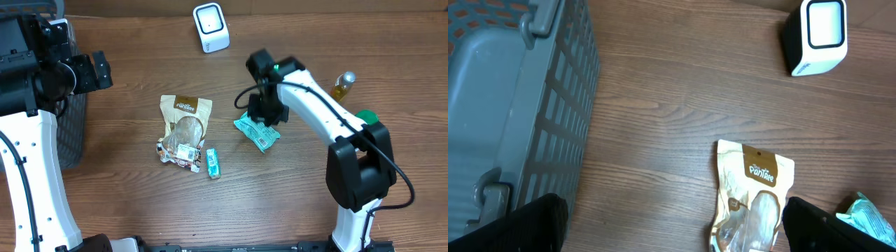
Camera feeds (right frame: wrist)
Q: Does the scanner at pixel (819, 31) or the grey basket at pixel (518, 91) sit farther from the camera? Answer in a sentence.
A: I think the scanner.
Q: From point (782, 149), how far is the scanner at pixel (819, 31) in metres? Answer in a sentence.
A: The distance is about 0.217 m.
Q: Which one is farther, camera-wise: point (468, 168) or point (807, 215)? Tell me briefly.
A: Looks like point (468, 168).
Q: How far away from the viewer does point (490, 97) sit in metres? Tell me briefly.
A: Maybe 0.379 m.
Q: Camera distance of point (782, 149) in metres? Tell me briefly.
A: Estimated at 0.424 m.
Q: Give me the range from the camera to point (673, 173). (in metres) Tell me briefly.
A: Approximately 0.397 m.
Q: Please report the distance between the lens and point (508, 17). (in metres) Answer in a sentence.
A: I'd say 0.360 m.
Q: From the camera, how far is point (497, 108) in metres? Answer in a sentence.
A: The depth is 0.377 m.
